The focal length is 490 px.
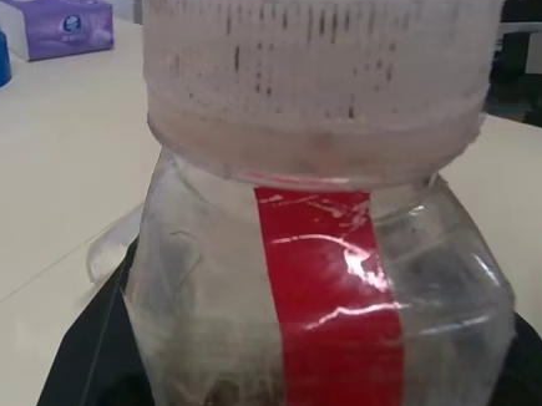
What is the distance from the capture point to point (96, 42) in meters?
0.630

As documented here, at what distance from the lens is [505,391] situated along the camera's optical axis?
6.5 centimetres

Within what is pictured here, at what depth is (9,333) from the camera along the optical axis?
25.8 centimetres

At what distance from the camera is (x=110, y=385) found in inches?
2.26

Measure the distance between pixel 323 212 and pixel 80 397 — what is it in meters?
0.036

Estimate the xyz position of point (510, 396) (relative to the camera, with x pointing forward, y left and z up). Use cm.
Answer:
(6.4, -3.0, -2.5)

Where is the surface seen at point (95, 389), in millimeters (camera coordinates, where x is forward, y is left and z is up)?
(57, 21, -22)

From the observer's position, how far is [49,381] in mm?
60

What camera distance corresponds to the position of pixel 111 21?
0.633 m

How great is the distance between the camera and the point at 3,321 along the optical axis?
264mm

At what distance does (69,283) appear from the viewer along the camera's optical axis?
0.294m

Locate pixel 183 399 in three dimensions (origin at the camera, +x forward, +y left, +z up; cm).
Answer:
(6.0, 1.1, -2.4)

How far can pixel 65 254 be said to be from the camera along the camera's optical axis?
0.313 m
